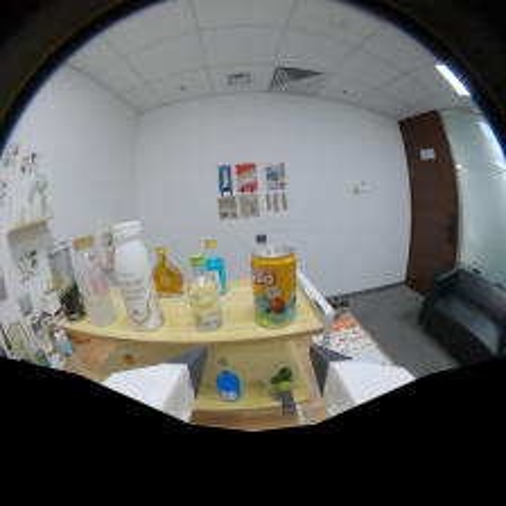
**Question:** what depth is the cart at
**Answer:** 9.0in

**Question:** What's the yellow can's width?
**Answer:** 1.9in

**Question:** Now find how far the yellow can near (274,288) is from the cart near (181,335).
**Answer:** 5.3in

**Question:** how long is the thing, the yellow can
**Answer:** 3.9in

